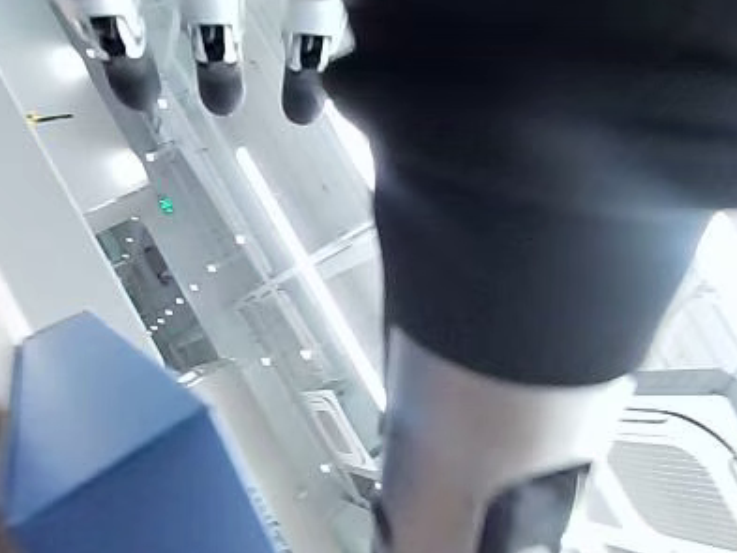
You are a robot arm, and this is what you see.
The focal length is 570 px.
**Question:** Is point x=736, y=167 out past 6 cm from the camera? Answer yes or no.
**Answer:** no

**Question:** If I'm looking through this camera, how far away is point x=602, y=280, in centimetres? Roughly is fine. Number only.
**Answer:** 5

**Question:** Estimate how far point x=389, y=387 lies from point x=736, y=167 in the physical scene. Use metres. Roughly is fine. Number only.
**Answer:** 0.03

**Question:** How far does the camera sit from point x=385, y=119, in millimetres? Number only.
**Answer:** 44

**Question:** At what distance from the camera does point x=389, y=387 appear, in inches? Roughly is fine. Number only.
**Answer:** 2

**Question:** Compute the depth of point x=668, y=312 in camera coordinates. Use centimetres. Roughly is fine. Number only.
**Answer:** 6

